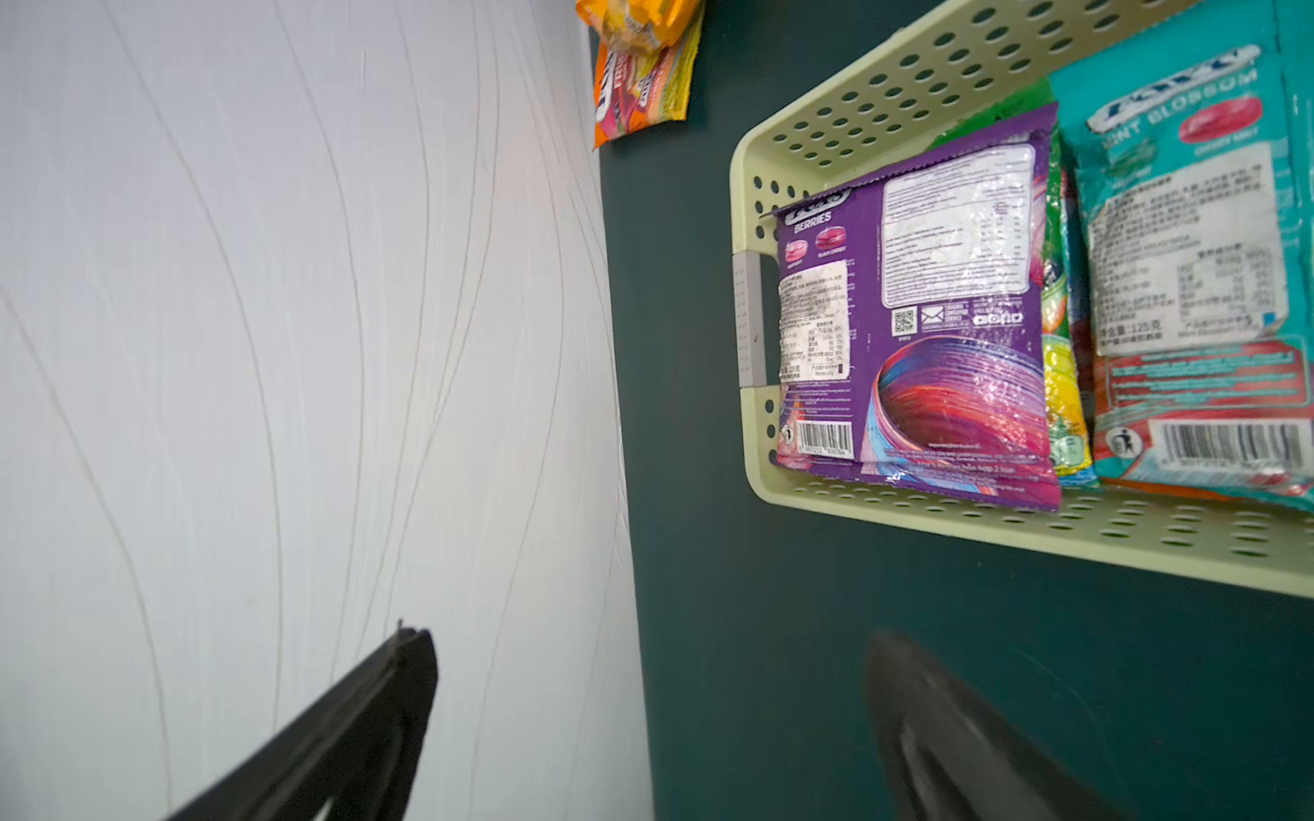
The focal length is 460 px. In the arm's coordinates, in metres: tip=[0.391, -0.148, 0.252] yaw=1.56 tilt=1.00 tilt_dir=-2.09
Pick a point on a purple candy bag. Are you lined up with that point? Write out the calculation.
Purple candy bag: pixel (910, 252)
Spot straight below the gripper: (984, 506)
Gap right in the picture ~ -0.032 m
Gap up in the picture ~ 0.109 m
Picture right, in the arm's axes = (cos(yaw), sin(yaw)) = (cos(1.56), sin(1.56)) = (0.011, 1.000)
Picture up, in the arm's axes = (-sin(yaw), cos(yaw)) = (-1.000, 0.011)
Move = gap right * picture right + gap up * picture up = -0.032 * (0.011, 1.000) + 0.109 * (-1.000, 0.011) = (-0.109, -0.031) m
Goal = tip + move = (0.391, -0.148) + (-0.109, -0.031) = (0.282, -0.179) m
Length of the move = sqrt((-0.109)**2 + (-0.031)**2) = 0.113 m
Lined up (within 0.02 m)? 0.113 >= 0.02, so no
